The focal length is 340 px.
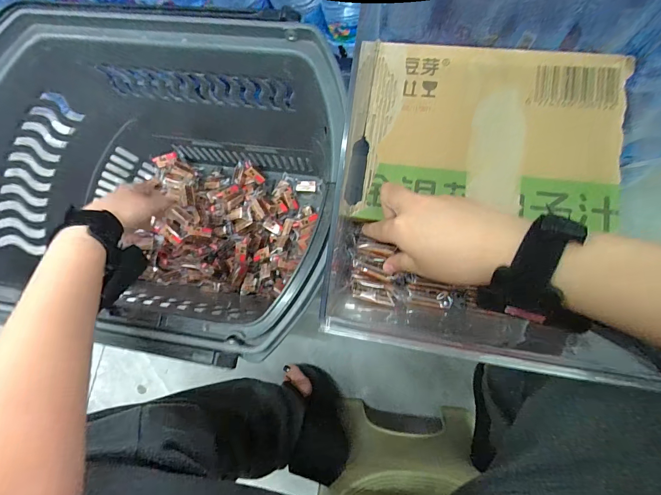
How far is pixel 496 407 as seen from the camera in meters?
0.458

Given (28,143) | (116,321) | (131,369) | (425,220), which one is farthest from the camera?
(131,369)

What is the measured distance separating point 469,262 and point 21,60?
1.926ft

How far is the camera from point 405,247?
0.248 metres

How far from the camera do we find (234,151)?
64.5cm

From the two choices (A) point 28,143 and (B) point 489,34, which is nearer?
(B) point 489,34

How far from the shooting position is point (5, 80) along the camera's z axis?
1.409 ft

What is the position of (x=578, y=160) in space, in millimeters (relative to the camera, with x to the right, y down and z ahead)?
(212, -74, 291)

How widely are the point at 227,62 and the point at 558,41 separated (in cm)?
37.4

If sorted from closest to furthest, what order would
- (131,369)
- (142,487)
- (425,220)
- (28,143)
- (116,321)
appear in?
(425,220), (142,487), (116,321), (28,143), (131,369)

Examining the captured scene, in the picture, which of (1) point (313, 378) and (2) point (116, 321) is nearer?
(2) point (116, 321)

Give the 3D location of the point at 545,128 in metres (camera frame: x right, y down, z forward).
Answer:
(0.193, -0.106, 0.303)

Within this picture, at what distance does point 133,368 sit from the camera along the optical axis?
2.403 ft

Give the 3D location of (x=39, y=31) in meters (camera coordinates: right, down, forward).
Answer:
(-0.365, -0.271, 0.425)

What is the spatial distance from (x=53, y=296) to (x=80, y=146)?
40.6cm

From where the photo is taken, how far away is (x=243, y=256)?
2.086 ft

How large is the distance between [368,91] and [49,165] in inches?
19.48

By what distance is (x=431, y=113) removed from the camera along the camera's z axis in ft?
1.047

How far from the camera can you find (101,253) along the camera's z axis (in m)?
0.296

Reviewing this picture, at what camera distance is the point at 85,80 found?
1.695 ft

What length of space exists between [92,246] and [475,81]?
1.230 ft

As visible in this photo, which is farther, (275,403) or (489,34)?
(275,403)

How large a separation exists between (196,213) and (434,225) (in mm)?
505
